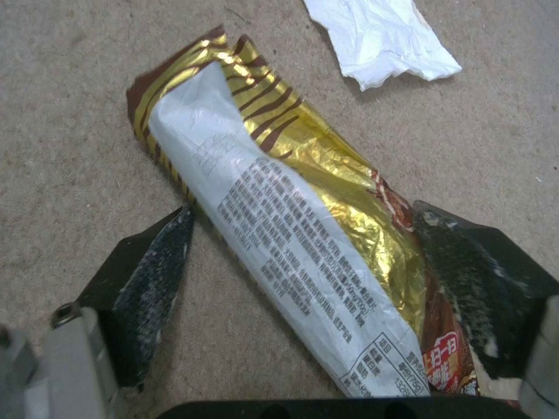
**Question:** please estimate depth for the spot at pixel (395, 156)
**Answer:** 0.186 m

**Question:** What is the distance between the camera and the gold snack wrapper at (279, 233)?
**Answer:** 0.110 m

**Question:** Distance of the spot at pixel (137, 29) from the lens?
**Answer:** 0.149 m

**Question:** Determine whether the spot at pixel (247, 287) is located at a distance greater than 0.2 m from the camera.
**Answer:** no

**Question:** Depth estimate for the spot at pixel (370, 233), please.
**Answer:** 0.117 m

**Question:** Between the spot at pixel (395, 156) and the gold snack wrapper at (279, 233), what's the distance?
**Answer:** 0.112 m

